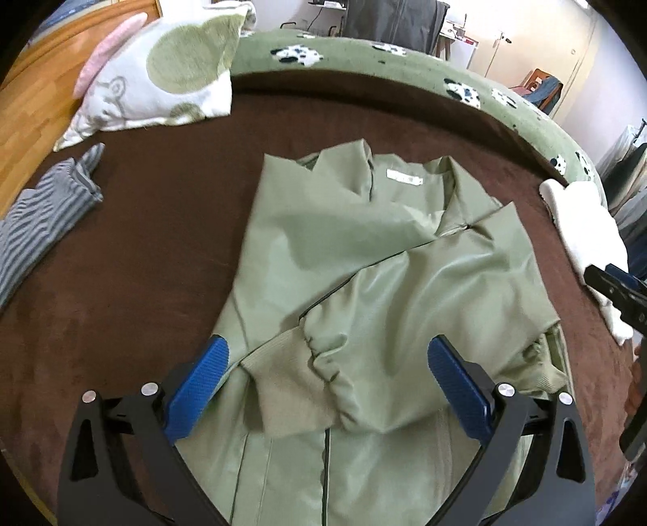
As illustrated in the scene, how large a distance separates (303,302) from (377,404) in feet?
0.394

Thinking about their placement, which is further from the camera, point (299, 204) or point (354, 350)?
point (299, 204)

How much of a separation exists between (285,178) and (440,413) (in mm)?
314

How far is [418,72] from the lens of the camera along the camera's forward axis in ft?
1.368

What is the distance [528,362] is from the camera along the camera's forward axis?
0.692ft

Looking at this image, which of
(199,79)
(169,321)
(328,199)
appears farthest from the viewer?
(199,79)

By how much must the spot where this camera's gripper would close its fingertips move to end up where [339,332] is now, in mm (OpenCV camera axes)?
(13, 18, 82)

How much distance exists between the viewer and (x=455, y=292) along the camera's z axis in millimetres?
251

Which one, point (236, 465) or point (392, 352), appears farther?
point (392, 352)

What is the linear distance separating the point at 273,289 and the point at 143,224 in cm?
22.1

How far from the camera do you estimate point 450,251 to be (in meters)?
0.252

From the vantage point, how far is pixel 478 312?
247 millimetres

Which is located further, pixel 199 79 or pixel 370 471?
pixel 199 79

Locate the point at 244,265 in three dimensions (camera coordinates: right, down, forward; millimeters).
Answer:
(-81, -6, 246)

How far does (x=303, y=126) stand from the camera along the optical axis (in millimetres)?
427

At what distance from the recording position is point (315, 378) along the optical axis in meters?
0.189

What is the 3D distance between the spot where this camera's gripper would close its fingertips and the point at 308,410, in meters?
0.096

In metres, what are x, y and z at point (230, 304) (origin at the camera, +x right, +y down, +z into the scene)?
(-0.086, 0.031, 0.219)

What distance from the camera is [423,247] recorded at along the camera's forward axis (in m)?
0.263

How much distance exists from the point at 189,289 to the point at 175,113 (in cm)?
43.4

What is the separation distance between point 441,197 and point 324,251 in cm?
22.4

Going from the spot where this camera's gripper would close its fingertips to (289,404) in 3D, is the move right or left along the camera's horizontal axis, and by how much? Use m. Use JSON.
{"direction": "left", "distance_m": 0.029}

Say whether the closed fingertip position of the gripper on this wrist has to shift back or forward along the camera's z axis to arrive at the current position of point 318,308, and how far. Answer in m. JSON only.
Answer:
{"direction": "forward", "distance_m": 0.094}

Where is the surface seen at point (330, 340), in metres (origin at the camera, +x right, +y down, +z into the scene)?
(0.005, 0.058, 0.205)

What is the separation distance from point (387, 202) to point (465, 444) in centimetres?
30.1

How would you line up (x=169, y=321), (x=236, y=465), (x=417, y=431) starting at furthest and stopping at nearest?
(x=169, y=321) → (x=417, y=431) → (x=236, y=465)

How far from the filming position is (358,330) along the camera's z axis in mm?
233
